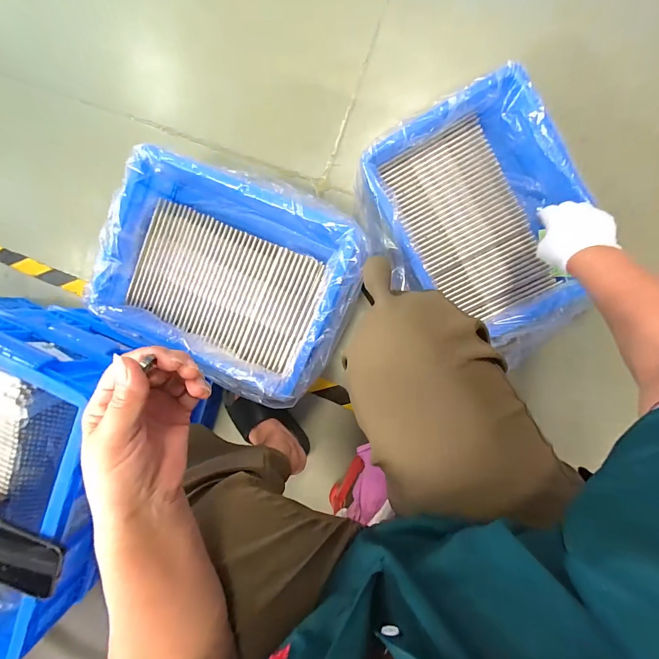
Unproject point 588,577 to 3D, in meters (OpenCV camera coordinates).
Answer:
(0.115, 0.110, 0.148)

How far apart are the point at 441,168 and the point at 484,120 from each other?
11.2 cm

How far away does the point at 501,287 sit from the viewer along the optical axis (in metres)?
0.656

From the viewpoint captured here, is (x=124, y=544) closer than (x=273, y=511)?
Yes

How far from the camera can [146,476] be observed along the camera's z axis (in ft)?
0.766

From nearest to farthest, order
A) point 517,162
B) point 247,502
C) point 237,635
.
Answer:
point 237,635, point 247,502, point 517,162

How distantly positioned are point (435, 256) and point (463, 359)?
1.463 feet

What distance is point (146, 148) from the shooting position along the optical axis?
0.558 meters

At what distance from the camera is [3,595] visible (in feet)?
1.459

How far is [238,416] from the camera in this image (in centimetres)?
71.9

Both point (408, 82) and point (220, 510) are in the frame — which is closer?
point (220, 510)

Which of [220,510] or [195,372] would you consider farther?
[220,510]

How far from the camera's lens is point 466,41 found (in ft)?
2.263

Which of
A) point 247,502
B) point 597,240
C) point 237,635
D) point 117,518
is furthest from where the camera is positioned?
point 597,240

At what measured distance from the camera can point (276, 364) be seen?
1.970 ft

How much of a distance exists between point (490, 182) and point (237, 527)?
0.704 m

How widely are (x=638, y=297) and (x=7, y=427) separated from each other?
2.400ft

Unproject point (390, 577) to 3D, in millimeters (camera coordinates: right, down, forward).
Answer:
(42, 171, 230)

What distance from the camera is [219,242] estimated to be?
61.8cm

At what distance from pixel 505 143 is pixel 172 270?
2.199ft

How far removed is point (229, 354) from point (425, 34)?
748 mm

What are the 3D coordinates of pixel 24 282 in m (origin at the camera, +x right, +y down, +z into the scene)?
(-0.792, -0.121, 0.864)

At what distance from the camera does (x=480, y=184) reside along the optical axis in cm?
64.1
